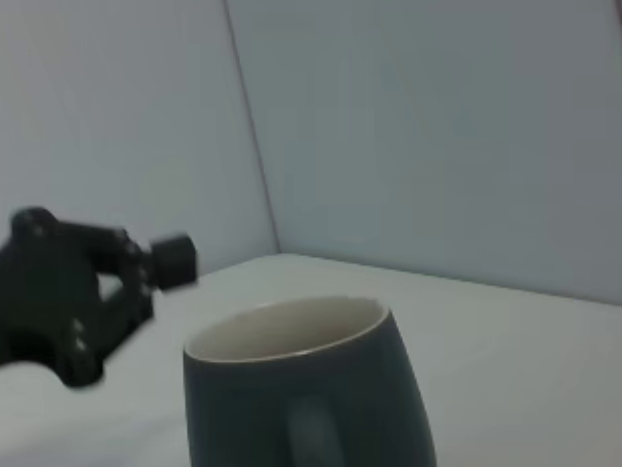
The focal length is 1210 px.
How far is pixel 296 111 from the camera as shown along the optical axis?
2.931ft

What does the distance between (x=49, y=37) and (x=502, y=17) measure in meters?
0.35

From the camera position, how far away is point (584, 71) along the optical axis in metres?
0.65

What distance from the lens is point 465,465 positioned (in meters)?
0.51

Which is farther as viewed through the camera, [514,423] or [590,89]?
[590,89]

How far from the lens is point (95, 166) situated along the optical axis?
89.8 cm

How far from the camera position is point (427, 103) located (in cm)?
76.7

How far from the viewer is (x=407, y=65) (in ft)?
2.53

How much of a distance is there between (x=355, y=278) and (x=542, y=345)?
226 millimetres

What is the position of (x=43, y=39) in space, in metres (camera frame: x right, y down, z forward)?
(-0.192, -0.139, 0.870)

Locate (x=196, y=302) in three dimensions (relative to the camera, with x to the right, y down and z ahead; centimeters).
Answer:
(-8.1, 4.9, 85.6)

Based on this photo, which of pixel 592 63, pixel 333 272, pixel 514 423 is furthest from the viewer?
pixel 333 272

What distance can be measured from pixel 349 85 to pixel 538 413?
13.29 inches

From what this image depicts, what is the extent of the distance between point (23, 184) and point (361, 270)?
251mm

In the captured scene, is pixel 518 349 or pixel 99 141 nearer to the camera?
pixel 518 349

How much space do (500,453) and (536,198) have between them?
0.23 m

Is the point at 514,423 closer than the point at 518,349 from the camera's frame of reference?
Yes

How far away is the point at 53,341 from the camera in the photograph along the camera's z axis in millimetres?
481

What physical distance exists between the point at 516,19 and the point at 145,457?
0.31 meters

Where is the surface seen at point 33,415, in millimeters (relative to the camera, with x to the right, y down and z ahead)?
(-155, 102, 676)

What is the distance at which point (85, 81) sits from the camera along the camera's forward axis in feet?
2.92

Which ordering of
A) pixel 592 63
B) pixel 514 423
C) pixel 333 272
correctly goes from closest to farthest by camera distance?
pixel 514 423, pixel 592 63, pixel 333 272

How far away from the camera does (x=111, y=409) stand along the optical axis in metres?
0.67
